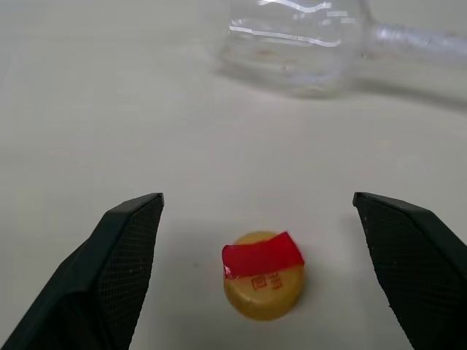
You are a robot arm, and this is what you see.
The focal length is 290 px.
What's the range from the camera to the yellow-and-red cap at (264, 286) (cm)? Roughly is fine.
I'd say 11 centimeters.

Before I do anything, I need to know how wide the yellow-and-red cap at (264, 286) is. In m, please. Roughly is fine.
0.03 meters wide.

